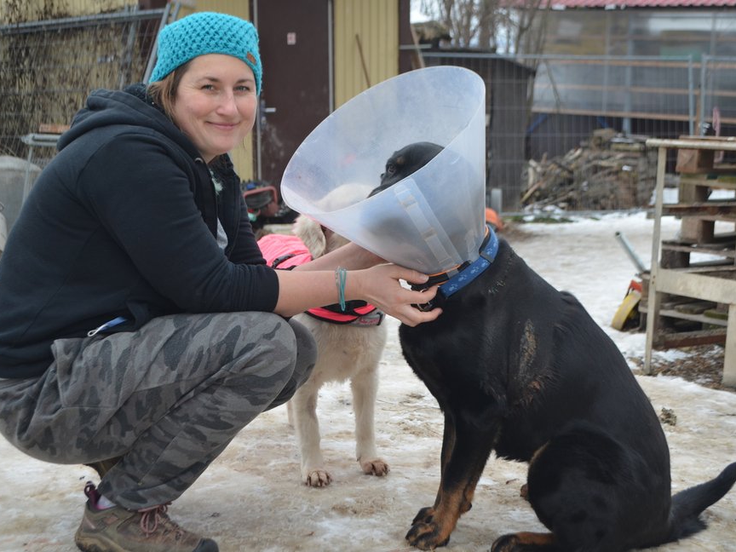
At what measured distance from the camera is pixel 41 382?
2096 millimetres

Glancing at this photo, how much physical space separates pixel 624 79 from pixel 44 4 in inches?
484

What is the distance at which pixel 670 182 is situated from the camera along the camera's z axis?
1305 centimetres

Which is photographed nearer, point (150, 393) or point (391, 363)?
point (150, 393)

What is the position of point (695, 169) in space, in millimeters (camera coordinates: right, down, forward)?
(1922, -622, 4587)

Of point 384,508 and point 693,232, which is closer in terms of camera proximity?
point 384,508

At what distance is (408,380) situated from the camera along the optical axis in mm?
4185

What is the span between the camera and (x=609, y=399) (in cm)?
227

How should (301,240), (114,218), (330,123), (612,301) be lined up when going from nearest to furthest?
(114,218), (330,123), (301,240), (612,301)

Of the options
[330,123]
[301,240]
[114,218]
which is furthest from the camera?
[301,240]

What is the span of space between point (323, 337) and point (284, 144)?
7456 millimetres

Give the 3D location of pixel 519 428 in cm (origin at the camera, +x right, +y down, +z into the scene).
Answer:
(44, 45, 230)

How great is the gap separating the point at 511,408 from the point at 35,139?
5.67 metres

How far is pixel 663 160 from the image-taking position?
4309mm

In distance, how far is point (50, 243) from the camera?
82.2 inches

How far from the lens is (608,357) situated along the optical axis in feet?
7.75

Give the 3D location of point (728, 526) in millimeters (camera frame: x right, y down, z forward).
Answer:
(1170, 811, 2535)

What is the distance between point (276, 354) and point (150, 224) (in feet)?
1.62

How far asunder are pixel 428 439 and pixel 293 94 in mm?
7425

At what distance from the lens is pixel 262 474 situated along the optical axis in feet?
9.72

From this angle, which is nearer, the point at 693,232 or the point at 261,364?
the point at 261,364

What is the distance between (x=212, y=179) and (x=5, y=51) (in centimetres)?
700

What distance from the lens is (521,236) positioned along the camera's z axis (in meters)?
9.44
